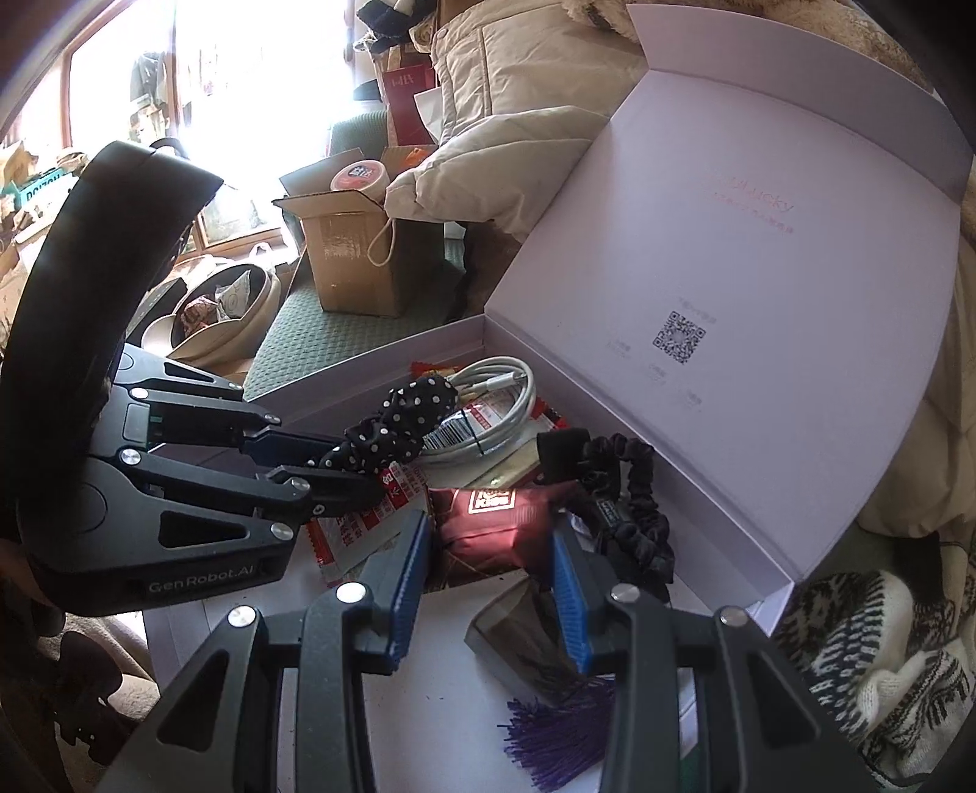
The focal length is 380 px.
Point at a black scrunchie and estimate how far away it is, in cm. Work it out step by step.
Position in the image: (388, 436)
Opposite edges: (374, 413), (415, 459)
Apparent size = sqrt((415 - 374)^2 + (459 - 413)^2) = 62 px
True size: about 2.9 cm
Distance from the camera = focal length * true size / apparent size = 380 * 2.9 / 62 = 17.8 cm
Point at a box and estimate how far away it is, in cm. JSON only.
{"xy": [340, 224], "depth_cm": 25.6}
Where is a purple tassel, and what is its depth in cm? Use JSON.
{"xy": [554, 742], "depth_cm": 10.9}
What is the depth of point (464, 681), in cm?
13.2
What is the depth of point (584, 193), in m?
0.18
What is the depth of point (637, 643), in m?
0.06
